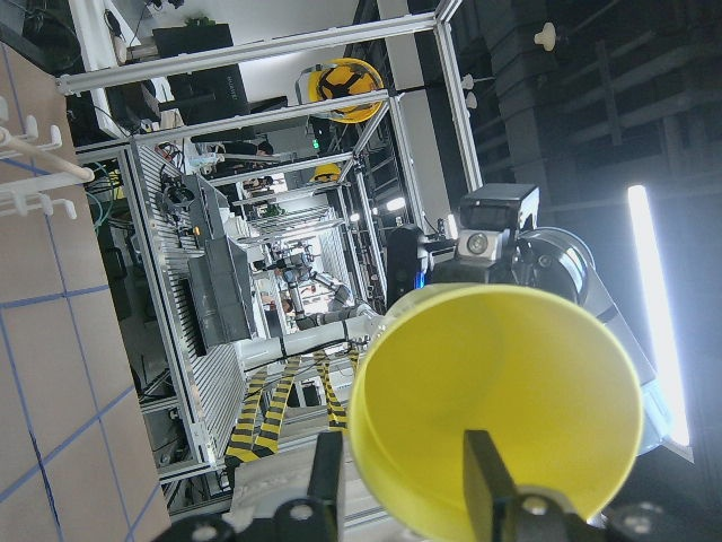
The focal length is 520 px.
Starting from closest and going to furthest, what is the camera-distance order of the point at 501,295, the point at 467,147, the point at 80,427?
the point at 501,295, the point at 80,427, the point at 467,147

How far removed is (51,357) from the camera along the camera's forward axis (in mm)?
875

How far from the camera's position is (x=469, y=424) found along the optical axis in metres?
0.206

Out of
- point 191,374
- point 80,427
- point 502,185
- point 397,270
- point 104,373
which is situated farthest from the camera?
point 191,374

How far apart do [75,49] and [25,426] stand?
3.260 feet

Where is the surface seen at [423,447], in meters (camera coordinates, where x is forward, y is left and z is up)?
(0.200, -0.023, -0.067)

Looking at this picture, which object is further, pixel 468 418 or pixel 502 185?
pixel 502 185

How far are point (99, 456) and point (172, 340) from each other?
81.6cm

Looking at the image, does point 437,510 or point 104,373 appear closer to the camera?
point 437,510

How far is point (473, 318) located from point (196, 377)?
183.9 centimetres

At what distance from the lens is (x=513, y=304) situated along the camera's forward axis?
18.1 centimetres

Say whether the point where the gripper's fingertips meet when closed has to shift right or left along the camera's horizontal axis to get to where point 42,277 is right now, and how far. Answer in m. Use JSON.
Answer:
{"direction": "left", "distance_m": 0.571}

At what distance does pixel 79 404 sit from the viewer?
93.7 cm

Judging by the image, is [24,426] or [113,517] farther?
[113,517]

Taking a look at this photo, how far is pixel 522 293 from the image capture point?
6.57 inches

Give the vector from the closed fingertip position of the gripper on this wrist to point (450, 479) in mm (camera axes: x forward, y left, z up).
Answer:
(33, -20, -19)

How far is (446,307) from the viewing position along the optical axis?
7.74 inches

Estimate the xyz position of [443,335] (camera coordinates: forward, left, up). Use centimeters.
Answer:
(20.3, -3.1, -2.4)

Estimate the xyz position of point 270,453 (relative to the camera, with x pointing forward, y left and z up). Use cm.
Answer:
(196.9, 35.3, -67.8)

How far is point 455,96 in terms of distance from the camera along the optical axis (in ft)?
4.123

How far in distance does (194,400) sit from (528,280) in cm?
171.4

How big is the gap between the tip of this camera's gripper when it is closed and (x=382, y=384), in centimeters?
4.8

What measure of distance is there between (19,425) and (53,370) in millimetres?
146

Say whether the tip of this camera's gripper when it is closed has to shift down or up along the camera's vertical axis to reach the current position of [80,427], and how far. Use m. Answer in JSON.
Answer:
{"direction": "down", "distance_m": 0.214}

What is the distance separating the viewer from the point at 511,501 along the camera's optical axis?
116mm

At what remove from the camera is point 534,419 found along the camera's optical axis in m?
0.194

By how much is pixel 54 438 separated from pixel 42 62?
30.49 inches
